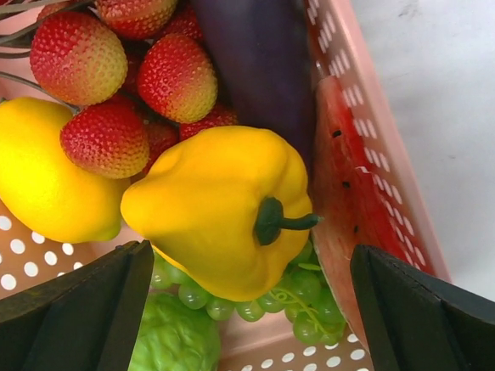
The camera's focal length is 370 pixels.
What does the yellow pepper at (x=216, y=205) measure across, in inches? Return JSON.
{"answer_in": 2.9}
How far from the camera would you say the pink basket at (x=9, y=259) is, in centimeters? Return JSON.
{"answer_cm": 19.8}
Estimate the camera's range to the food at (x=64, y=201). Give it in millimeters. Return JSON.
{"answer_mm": 189}
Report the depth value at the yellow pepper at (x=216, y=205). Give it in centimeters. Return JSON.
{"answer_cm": 13.9}
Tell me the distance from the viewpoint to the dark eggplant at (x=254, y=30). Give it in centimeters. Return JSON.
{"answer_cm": 15.3}
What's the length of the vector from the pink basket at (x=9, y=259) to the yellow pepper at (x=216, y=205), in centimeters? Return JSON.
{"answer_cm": 13.6}
